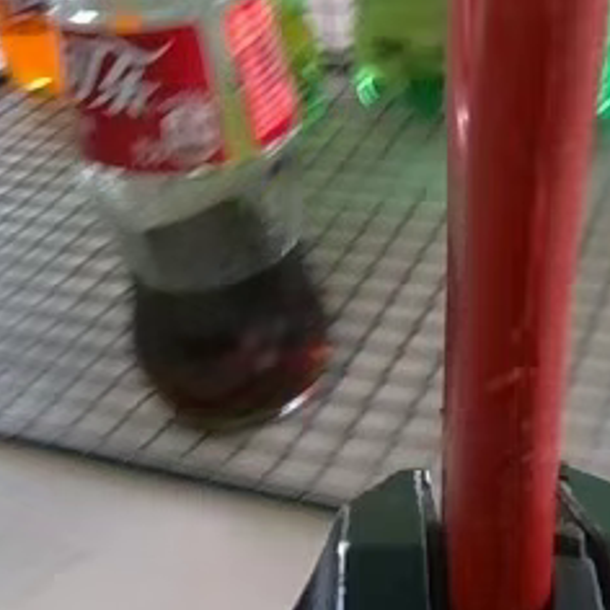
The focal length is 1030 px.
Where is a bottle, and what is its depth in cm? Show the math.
Position in the image: (182, 86)
Edge pixels: (78, 117), (292, 81)
Size in the image = sqrt((292 - 78)^2 + (117 - 81)^2) = 217 px
True size: about 4.9 cm
Distance from the camera = focal length * true size / size in the image = 1030 * 4.9 / 217 = 23.3 cm
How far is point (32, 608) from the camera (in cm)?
23.6
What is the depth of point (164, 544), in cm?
24.7
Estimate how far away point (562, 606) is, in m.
0.071
